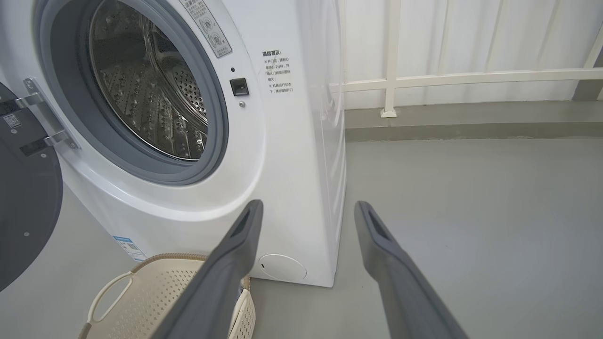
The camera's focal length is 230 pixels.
How far is the white railing @ [447, 77] to the surface at [104, 178] in metres? Somewhere around 1.173 metres.
What's the distance to the white railing @ [447, 77] from the camera position in metres? It's about 0.926 metres away.
What's the camera's distance to the surface at [104, 178] in metres? Maybe 0.471 metres.
What's the as-the-crow-flies distance from the surface at [365, 314] to the surface at [248, 78] in metres? Looks like 0.483 metres.
Can you see whether the surface at [507, 244] or the surface at [248, 78] is farther from the camera? The surface at [507, 244] is more distant.
